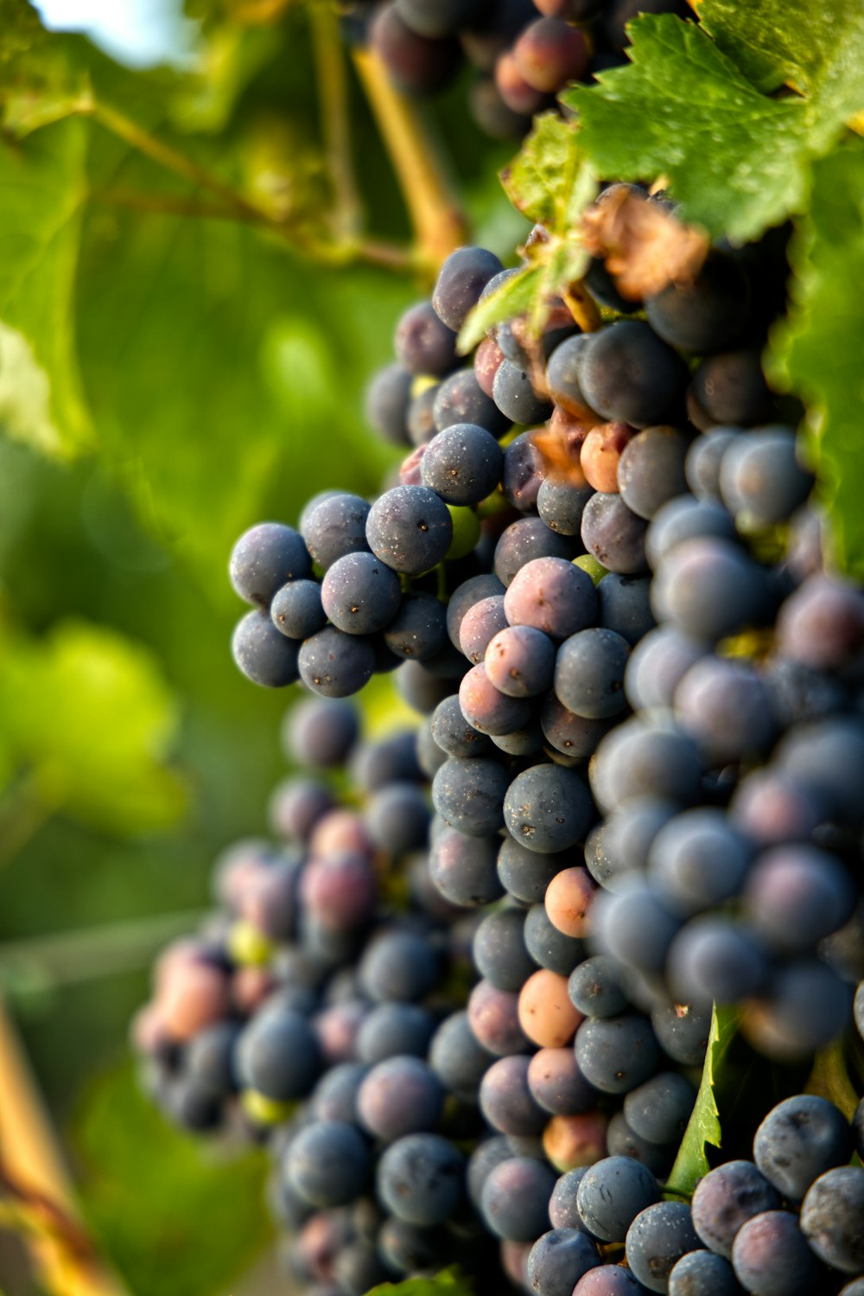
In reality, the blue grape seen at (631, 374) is 0.014 m wide.
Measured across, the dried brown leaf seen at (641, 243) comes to 0.016 m.
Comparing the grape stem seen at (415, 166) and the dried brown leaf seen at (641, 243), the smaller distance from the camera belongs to the dried brown leaf.
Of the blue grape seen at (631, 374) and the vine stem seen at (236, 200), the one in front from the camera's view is the blue grape.
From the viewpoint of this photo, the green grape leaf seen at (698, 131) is 0.244 m away.
